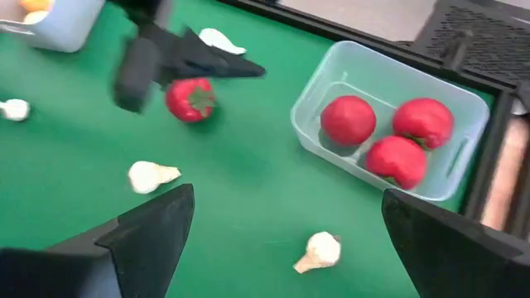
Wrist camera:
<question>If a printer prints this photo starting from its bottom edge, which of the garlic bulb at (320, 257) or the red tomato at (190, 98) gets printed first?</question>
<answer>The garlic bulb.</answer>
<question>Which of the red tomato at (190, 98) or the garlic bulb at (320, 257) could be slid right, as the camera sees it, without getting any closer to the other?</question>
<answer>The garlic bulb.</answer>
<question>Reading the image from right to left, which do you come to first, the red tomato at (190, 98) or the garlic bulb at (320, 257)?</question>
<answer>The garlic bulb.</answer>
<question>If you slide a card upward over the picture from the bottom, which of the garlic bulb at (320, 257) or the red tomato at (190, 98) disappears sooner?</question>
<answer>The garlic bulb.</answer>
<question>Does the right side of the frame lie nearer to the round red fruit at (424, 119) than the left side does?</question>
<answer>Yes.</answer>
